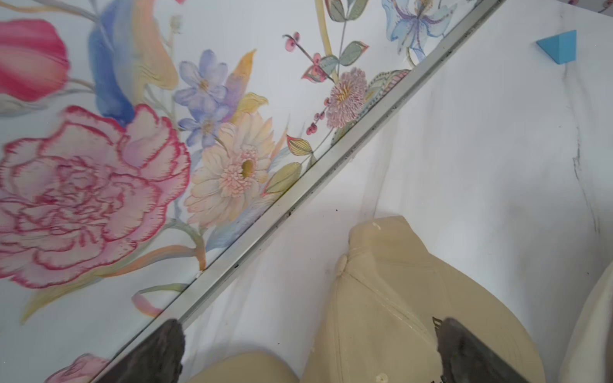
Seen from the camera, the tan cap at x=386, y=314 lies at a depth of 17.8 cm.
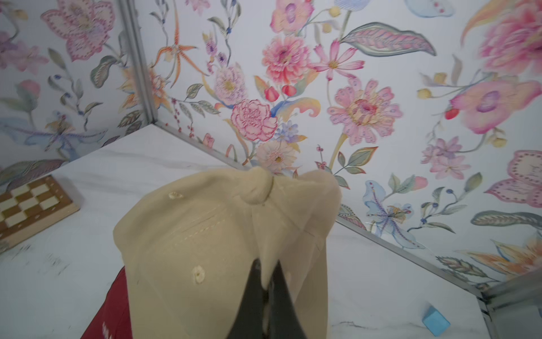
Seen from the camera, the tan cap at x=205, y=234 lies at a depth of 11.4 cm.
